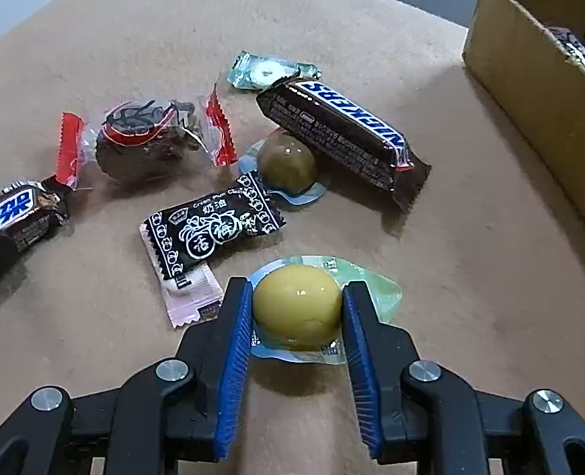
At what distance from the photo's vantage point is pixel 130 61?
0.735 ft

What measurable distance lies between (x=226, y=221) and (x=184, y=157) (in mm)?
41

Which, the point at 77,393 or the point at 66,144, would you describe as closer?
the point at 77,393

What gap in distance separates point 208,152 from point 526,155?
0.505 ft

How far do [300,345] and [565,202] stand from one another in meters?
0.143

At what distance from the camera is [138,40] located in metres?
0.236

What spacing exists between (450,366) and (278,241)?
81 mm

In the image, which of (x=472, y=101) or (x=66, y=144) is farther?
(x=472, y=101)

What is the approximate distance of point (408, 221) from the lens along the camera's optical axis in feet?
0.546

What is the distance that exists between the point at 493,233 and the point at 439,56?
12.1cm

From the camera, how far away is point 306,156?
16.5cm

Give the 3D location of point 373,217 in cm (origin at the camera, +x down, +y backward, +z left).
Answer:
(-0.8, -16.7, -3.3)

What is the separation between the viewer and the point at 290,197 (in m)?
0.171

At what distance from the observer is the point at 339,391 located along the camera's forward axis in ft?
0.440

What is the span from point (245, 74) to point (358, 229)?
0.343 ft

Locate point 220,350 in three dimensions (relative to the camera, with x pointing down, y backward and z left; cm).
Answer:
(2.5, -9.0, 1.6)

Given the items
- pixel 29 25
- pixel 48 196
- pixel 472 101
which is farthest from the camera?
pixel 29 25

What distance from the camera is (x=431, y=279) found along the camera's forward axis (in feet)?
0.502

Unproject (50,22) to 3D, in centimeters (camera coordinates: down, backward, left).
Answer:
(-16.8, -26.1, 19.9)

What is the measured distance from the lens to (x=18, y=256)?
0.475ft

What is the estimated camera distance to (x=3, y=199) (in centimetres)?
14.5

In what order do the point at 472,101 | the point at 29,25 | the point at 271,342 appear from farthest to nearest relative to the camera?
the point at 29,25 → the point at 472,101 → the point at 271,342

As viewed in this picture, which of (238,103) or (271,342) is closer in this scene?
(271,342)
